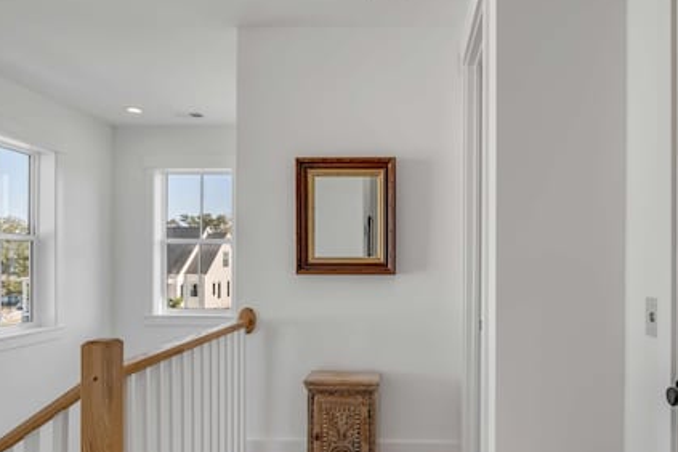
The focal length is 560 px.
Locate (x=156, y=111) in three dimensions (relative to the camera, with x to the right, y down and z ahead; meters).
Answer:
(-1.55, -0.98, 5.13)

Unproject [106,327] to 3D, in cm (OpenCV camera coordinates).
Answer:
(-217, 97, 556)

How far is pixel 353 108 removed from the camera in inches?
125

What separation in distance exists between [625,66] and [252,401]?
2476mm

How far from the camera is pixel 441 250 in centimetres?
310

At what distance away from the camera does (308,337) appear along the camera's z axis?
10.4ft

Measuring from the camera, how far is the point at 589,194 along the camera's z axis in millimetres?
1749

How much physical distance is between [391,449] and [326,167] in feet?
5.22

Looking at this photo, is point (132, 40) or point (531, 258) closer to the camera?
point (531, 258)

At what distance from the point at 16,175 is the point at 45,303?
3.42 feet

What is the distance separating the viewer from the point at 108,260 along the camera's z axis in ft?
18.4

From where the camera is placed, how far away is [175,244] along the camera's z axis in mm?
5710

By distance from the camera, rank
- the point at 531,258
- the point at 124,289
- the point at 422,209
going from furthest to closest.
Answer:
the point at 124,289, the point at 422,209, the point at 531,258

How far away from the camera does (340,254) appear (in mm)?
3113

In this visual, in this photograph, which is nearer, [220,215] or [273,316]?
[273,316]

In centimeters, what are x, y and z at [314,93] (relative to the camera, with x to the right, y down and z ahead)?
(-12, -73, 320)

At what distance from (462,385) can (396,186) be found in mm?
1147

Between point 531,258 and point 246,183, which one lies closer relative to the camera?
point 531,258

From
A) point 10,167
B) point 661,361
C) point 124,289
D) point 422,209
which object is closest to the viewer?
point 661,361

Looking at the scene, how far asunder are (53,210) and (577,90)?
14.5 ft

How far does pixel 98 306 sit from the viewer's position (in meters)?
5.46

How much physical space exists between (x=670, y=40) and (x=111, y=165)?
17.2 ft

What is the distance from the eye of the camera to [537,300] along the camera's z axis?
1.75m
